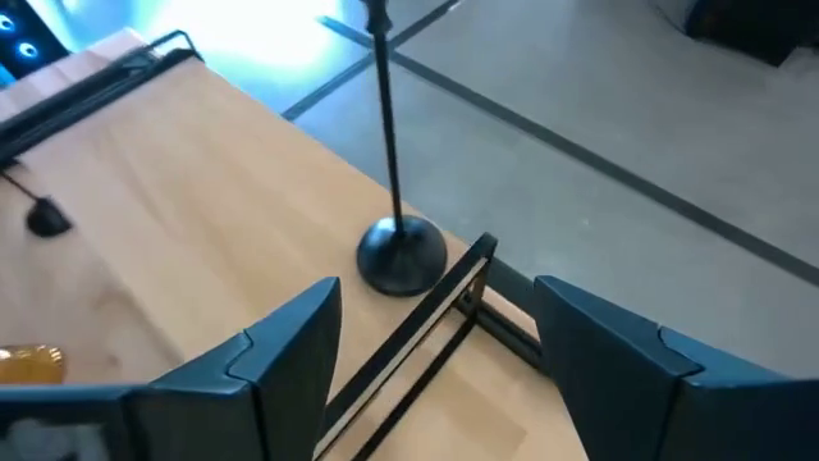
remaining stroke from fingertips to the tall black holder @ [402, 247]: 18.2 cm
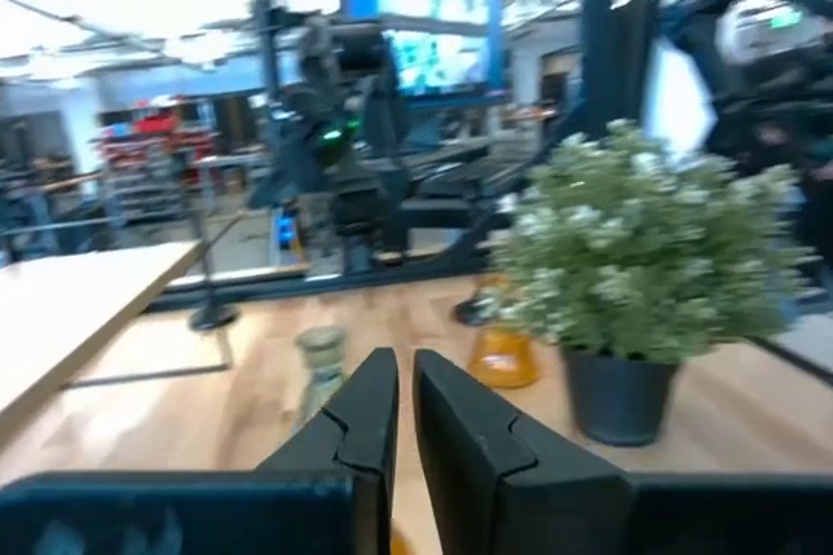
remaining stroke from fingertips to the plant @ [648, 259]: 18.0 cm
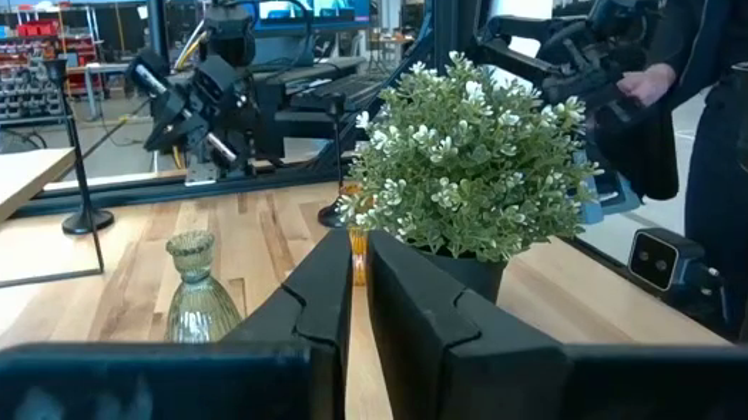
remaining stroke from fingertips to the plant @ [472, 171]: 19.8 cm
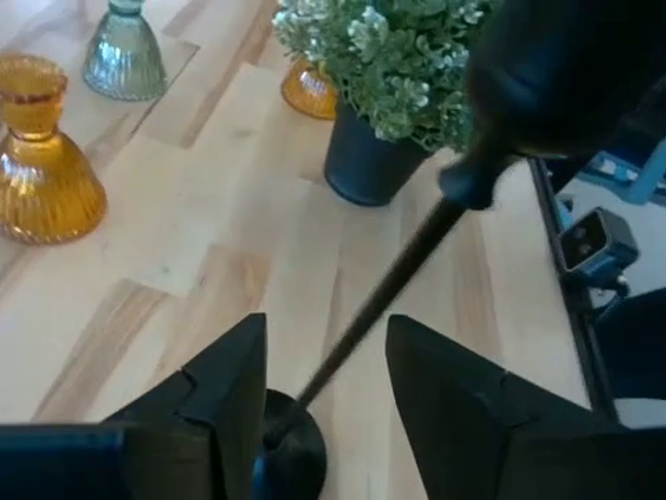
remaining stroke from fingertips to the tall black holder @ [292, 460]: 7.4 cm
